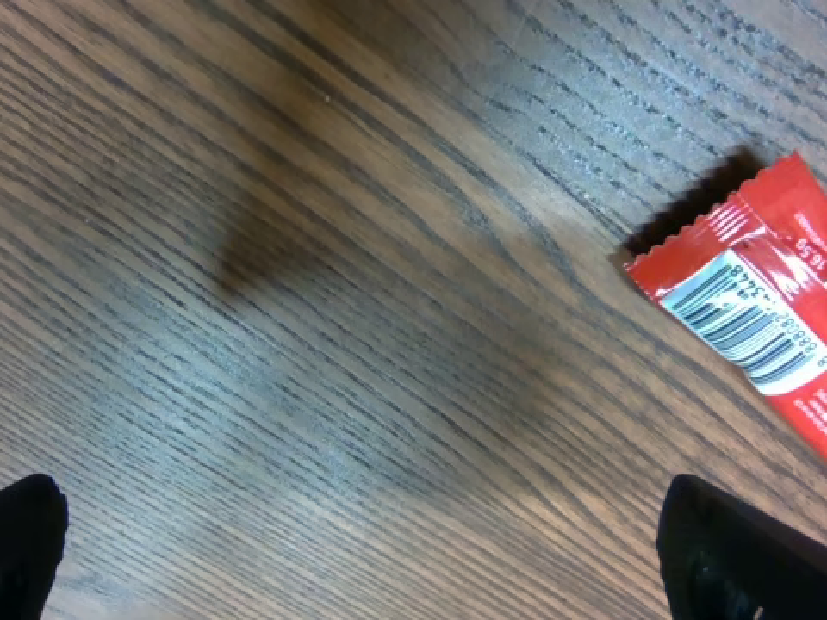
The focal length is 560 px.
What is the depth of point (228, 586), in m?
0.16
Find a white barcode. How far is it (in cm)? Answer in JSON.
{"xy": [724, 302], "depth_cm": 10.9}
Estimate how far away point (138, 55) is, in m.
0.11
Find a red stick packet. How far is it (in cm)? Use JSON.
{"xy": [762, 276], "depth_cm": 10.6}
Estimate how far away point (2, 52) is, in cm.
11.1
